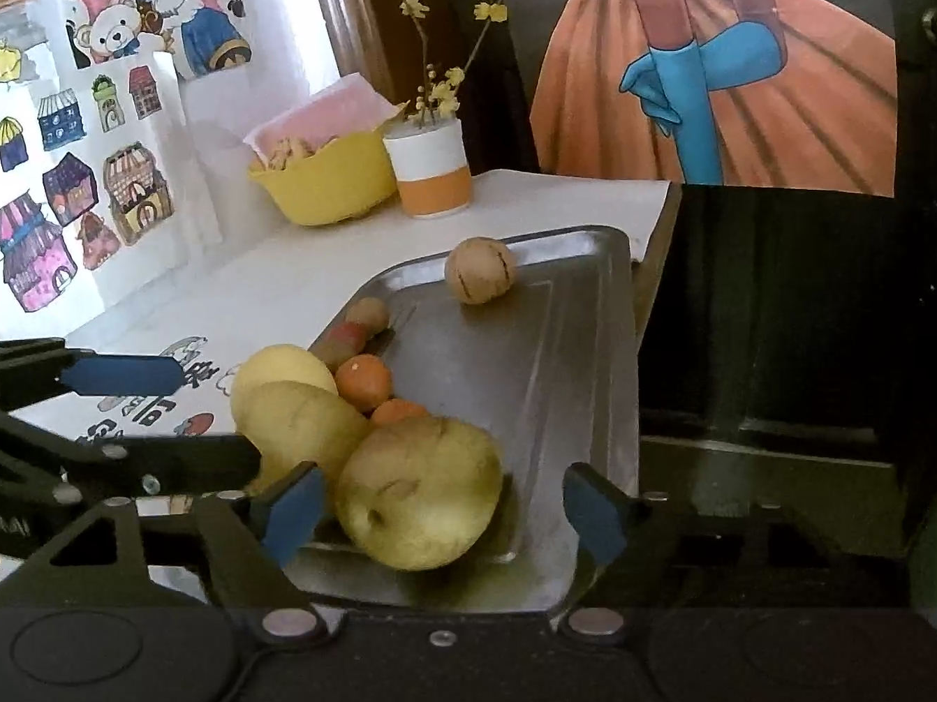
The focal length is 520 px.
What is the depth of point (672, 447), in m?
0.995
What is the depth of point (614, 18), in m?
0.624
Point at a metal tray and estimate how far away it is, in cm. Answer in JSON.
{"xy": [577, 354], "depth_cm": 26.3}
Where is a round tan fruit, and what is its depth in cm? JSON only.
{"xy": [481, 270], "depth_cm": 32.6}
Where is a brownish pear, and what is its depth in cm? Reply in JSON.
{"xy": [420, 491], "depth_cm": 14.5}
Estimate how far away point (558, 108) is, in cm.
75.4
